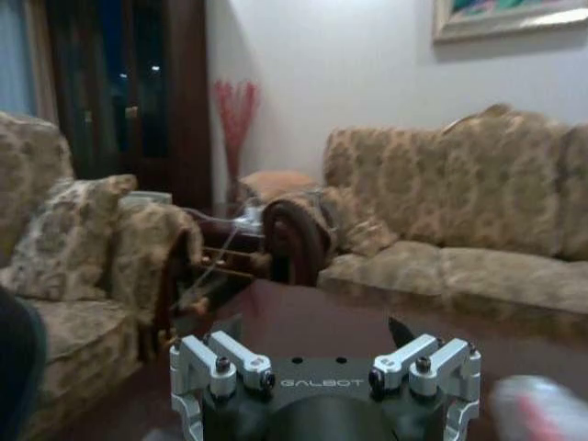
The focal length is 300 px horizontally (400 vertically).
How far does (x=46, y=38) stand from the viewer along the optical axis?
2.796 meters

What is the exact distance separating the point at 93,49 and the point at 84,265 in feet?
7.225

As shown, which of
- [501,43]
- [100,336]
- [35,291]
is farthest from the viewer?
[501,43]

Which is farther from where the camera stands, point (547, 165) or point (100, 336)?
point (547, 165)

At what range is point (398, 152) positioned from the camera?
5.926ft

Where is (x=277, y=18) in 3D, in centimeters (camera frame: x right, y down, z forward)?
(-15.5, -120.2, 231.5)

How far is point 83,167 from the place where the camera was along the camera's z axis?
9.196ft

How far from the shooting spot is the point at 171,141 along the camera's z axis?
7.692ft

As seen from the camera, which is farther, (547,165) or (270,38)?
(270,38)

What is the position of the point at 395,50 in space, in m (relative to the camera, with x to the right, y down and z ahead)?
(0.663, -0.886, 2.022)

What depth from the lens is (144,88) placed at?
2.380 metres

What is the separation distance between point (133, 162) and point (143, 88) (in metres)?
0.470

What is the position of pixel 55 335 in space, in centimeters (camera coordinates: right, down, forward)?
(-69.6, 23.9, 84.9)

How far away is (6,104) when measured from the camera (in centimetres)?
265.2

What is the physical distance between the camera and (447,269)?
1.325m

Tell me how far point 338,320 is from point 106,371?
28.63 inches

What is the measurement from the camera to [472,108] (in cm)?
189.1

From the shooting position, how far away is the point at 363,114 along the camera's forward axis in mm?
2157

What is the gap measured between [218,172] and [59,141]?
141.5 centimetres

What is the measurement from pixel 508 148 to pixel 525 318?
2.777ft

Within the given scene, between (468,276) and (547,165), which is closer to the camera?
(468,276)

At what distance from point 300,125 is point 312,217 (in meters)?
1.063

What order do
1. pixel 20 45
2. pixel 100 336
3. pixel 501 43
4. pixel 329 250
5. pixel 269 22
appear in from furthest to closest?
pixel 20 45 > pixel 269 22 > pixel 501 43 > pixel 329 250 > pixel 100 336
